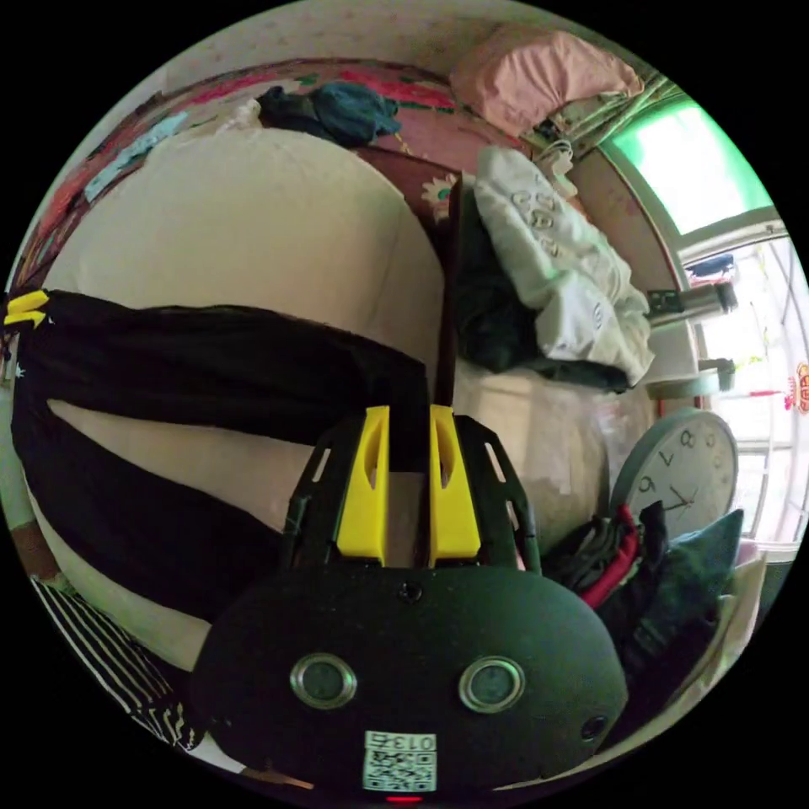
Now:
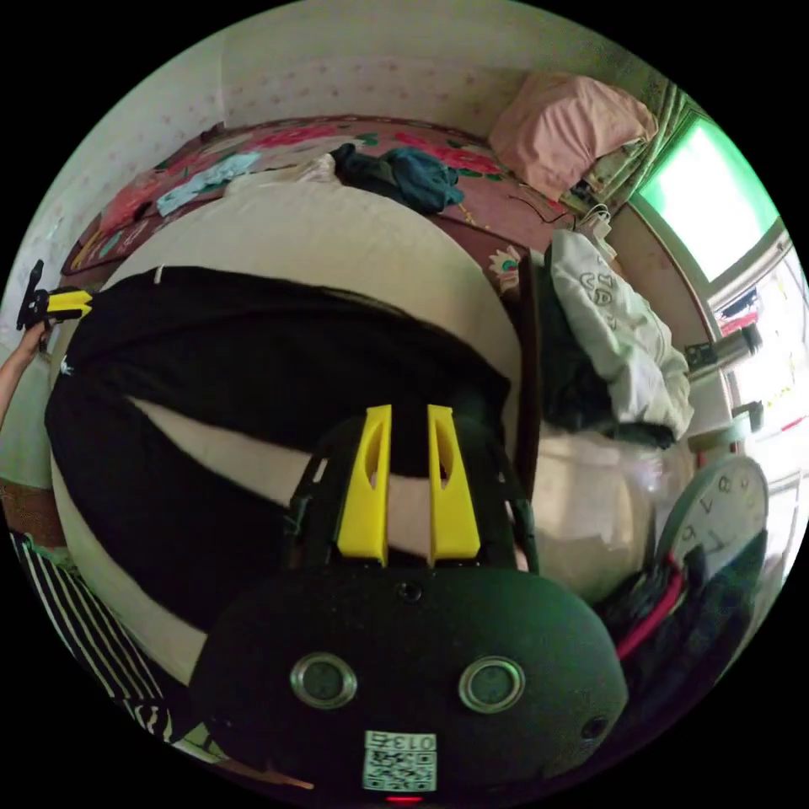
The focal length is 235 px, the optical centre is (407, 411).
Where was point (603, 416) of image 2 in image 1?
[532, 353]
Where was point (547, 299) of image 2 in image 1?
[470, 221]
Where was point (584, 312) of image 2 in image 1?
[510, 231]
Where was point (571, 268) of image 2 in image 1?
[500, 186]
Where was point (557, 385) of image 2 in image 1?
[469, 316]
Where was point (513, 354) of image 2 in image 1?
[436, 286]
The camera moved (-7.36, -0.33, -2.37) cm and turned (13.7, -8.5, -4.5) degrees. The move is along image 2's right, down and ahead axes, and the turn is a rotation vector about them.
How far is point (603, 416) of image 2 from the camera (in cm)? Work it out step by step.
In image 1: (532, 353)
Lens distortion: too large to triangulate
Depth: about 24.1 cm
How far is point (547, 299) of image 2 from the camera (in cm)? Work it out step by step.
In image 1: (470, 221)
Lens distortion: too large to triangulate
Depth: about 28.0 cm
